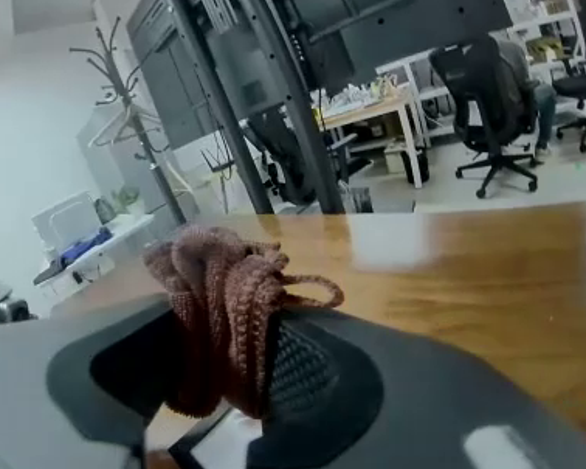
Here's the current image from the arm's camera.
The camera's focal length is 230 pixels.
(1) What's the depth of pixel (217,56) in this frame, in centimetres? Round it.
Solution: approx. 52cm
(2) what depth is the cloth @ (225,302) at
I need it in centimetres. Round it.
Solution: approx. 9cm
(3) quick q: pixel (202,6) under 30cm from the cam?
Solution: no
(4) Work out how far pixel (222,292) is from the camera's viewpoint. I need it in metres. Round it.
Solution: approx. 0.09m
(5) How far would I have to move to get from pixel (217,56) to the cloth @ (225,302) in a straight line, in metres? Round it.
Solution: approx. 0.70m
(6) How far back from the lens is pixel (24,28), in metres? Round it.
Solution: approx. 0.62m
